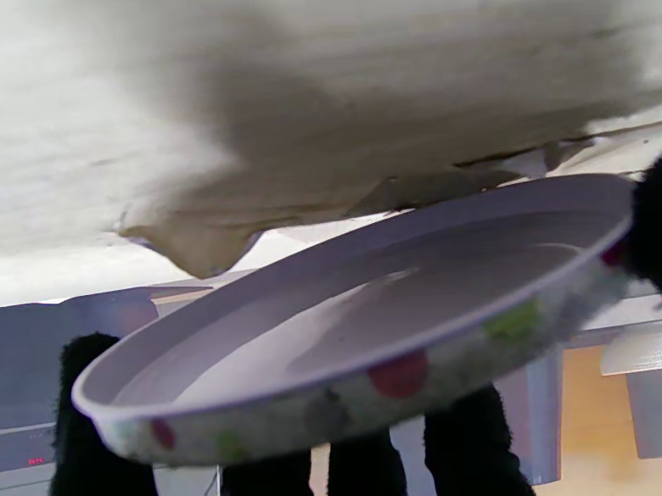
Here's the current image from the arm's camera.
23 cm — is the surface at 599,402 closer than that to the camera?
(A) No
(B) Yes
A
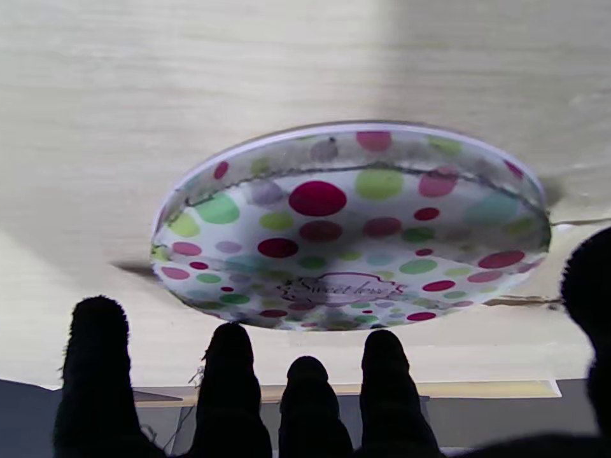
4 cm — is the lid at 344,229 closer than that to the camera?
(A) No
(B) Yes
A
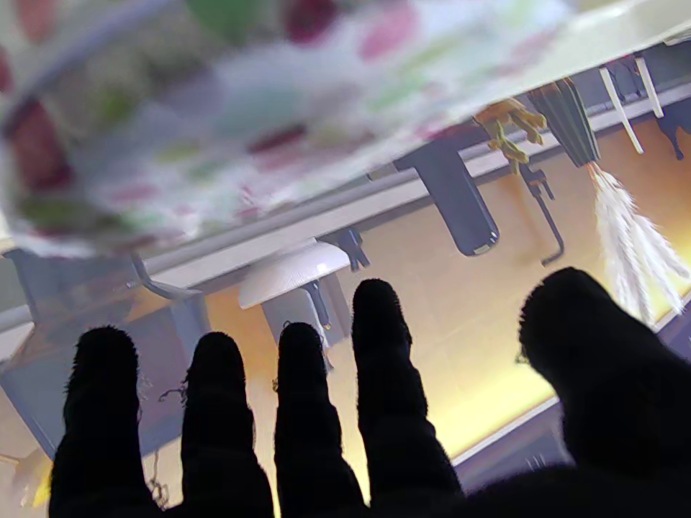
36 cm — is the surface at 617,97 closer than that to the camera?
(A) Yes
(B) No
B
